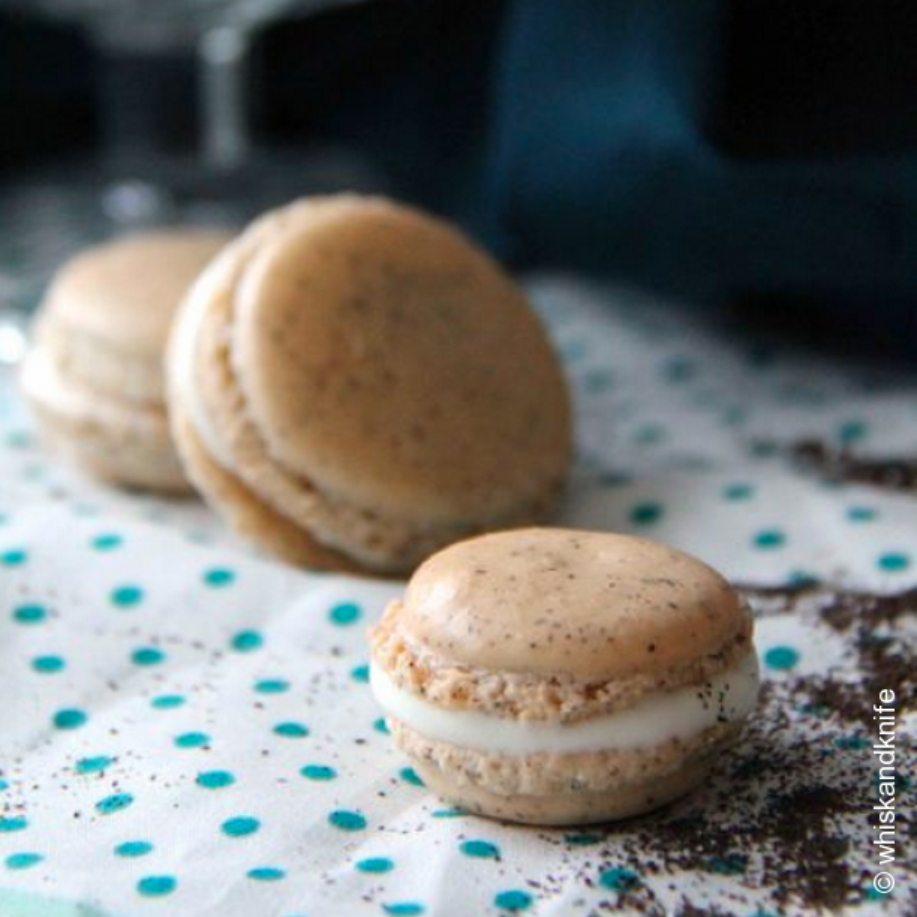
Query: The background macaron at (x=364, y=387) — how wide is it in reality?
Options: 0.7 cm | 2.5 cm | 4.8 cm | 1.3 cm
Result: 4.8 cm
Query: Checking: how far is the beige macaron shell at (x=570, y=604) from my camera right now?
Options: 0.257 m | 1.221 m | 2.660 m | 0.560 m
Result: 0.257 m
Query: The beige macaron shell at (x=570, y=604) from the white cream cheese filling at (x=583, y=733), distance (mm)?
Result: 14 mm
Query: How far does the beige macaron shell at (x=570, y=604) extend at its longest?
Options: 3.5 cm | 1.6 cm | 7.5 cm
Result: 3.5 cm
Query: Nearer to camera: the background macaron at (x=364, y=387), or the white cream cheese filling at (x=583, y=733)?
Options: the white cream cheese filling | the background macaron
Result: the white cream cheese filling
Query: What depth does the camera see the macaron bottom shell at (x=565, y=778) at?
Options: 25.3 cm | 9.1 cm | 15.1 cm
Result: 25.3 cm
